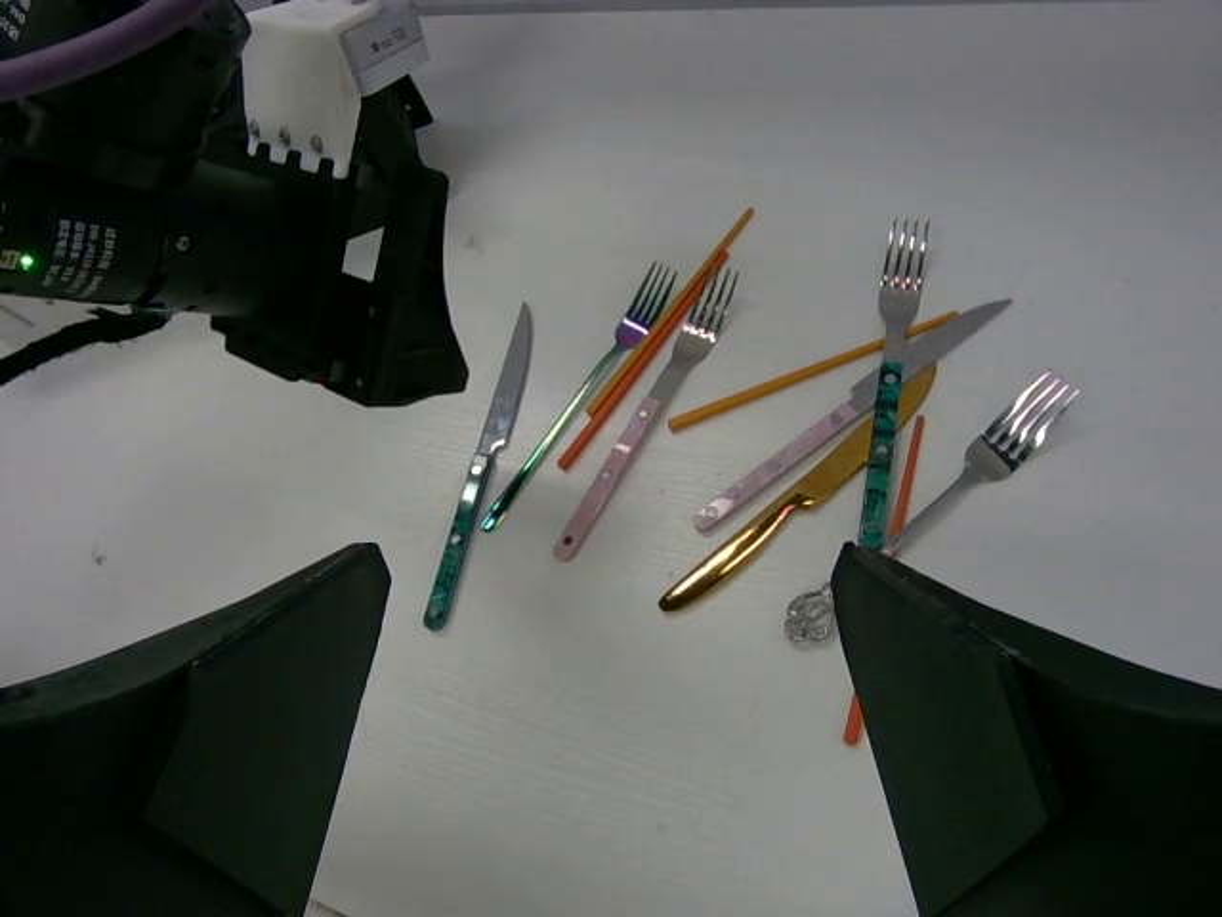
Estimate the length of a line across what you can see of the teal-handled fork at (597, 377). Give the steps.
True span ≈ 20.8 cm
Edge pixels: (497, 527), (669, 270)
Span in pixels = √((669 − 497)² + (527 − 270)²) = 309 px
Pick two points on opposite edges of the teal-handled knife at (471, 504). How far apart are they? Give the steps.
True span ≈ 21.8 cm
Edge pixels: (432, 628), (532, 319)
Span in pixels = √((532 − 432)² + (628 − 319)²) = 325 px
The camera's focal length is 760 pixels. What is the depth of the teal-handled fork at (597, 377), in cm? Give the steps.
Depth = focal length × true span / span in pixels = 760 × 20.8 / 309 = 51.2 cm
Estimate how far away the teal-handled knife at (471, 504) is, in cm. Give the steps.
Depth = focal length × true span / span in pixels = 760 × 21.8 / 325 = 51.0 cm
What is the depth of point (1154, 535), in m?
0.375
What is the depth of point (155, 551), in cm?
52.6
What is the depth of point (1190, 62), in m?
0.483
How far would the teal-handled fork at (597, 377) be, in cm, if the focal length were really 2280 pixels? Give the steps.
Depth = focal length × true span / span in pixels = 2280 × 20.8 / 309 = 153.5 cm
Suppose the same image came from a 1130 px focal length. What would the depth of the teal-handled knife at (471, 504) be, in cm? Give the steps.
Depth = focal length × true span / span in pixels = 1130 × 21.8 / 325 = 75.8 cm
